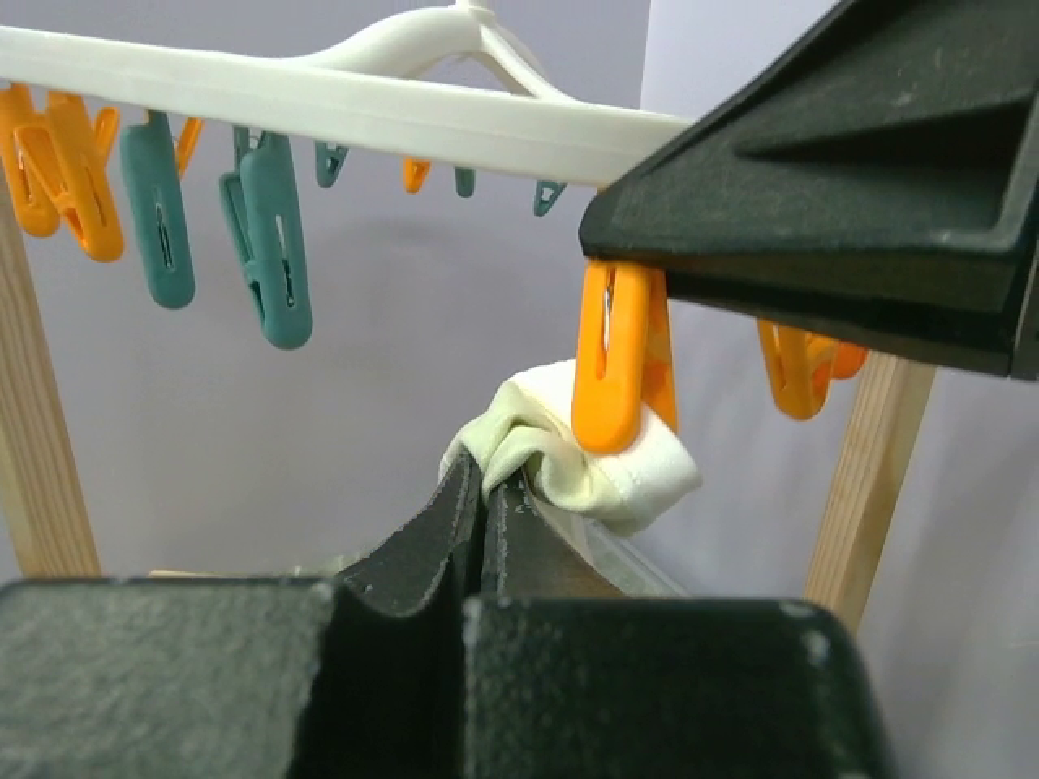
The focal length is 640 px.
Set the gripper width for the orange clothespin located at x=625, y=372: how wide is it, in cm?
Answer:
Around 2.0 cm, I'd say.
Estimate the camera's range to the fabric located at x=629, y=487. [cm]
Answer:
Looks like 12.7 cm.
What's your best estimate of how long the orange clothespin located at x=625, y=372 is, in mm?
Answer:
around 38 mm
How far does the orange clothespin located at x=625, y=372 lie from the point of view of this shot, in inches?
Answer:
Looks like 5.0 in.
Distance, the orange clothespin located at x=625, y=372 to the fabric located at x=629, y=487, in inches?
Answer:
The distance is about 0.9 in.
